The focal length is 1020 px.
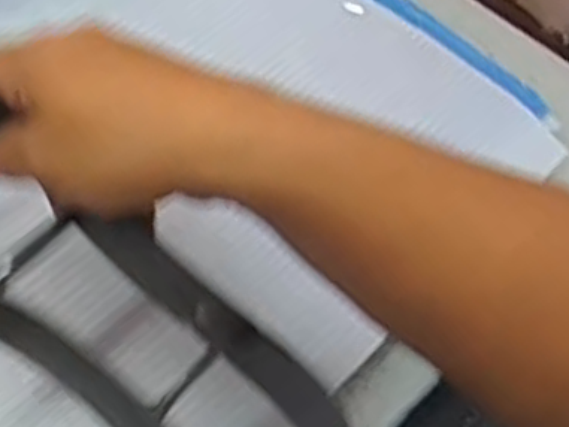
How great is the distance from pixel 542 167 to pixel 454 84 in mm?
69

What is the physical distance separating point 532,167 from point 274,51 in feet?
0.538

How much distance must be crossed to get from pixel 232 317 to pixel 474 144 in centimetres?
25.2

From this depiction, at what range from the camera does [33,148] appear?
0.371 metres

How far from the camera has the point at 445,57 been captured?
0.602m

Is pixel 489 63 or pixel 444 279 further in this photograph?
pixel 489 63

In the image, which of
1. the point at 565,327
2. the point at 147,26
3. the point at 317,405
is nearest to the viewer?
the point at 565,327

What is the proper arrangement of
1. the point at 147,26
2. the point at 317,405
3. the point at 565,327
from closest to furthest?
the point at 565,327 → the point at 317,405 → the point at 147,26

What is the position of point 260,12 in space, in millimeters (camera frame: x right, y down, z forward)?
(-15, -120, 617)

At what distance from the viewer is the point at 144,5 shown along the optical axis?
0.602 meters

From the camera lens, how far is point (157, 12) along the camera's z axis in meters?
0.601

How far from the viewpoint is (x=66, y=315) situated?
17.29 inches

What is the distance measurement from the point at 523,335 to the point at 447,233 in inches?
1.76

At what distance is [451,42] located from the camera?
1.994 ft

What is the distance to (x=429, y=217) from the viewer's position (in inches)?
14.00

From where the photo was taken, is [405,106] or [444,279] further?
[405,106]

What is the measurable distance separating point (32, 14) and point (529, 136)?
29.3 cm

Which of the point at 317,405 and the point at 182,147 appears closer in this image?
the point at 182,147

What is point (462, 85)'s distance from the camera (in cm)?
59.8

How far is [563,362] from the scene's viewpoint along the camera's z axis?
1.172 feet

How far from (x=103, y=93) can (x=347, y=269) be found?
110 mm

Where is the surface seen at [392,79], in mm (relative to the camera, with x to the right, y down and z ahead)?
(62, -78, 606)

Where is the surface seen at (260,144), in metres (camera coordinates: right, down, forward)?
(-0.008, -0.024, 0.354)
